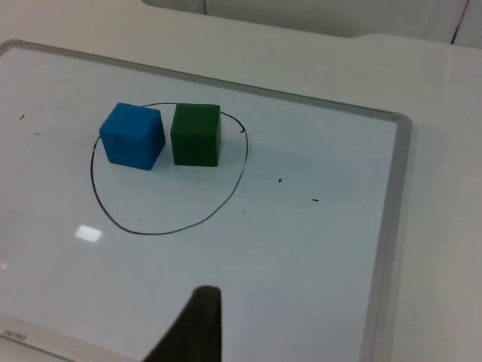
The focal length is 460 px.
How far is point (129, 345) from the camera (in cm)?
37.9
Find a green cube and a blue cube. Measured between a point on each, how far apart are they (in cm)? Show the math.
Green cube: at (196, 135), depth ≈ 47.4 cm
Blue cube: at (133, 135), depth ≈ 47.5 cm
Offset across the image ≈ 6.4 cm
Depth offset = 47.5 - 47.4 = 0.1 cm
Total distance = sqrt(offset across the image^2 + depth offset^2) = sqrt(6.4^2 + 0.1^2) = 6.4 cm
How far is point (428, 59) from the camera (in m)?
0.67
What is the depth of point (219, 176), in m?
0.51
